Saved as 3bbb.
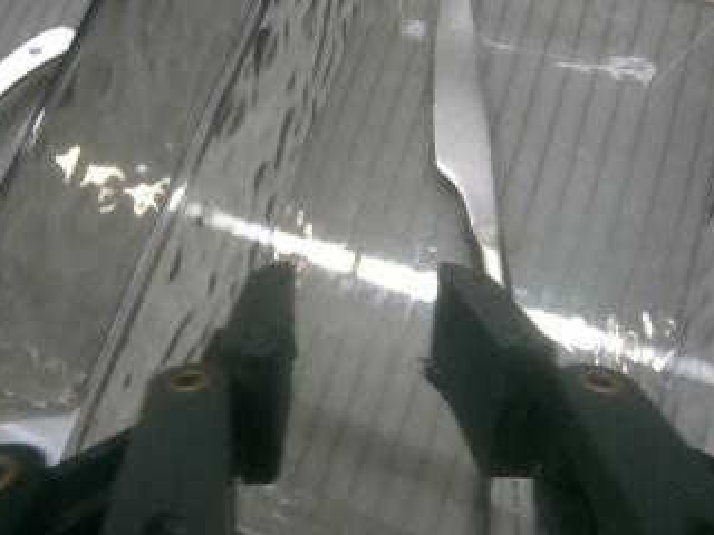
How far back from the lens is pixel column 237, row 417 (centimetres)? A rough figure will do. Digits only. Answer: 7
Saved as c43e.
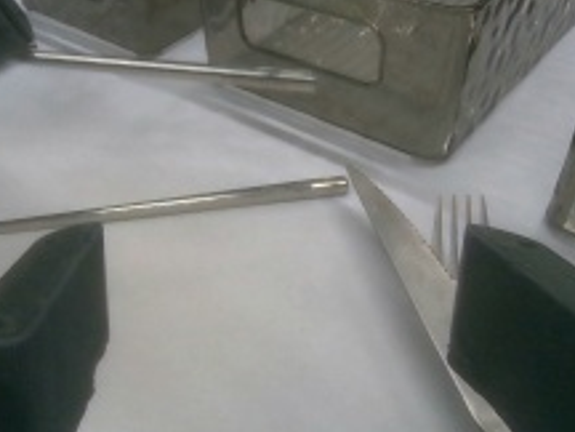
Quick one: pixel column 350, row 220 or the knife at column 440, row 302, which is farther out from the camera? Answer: pixel column 350, row 220
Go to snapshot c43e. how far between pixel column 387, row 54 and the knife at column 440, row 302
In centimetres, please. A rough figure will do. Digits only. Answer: 11
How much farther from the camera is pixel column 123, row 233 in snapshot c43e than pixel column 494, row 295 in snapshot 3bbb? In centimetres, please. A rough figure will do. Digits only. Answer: 16
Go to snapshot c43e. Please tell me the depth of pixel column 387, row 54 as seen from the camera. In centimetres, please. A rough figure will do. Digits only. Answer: 26
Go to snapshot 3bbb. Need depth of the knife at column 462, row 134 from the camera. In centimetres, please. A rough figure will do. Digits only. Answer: 19
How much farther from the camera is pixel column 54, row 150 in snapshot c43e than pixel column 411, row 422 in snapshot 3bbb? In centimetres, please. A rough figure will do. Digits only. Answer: 13
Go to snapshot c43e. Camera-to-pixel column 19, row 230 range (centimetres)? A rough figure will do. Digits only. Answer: 26
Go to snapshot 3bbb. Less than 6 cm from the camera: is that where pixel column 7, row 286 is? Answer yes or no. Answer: no
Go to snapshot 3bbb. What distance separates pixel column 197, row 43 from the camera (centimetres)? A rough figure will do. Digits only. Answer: 18
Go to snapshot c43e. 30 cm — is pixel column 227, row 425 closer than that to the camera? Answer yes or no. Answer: yes
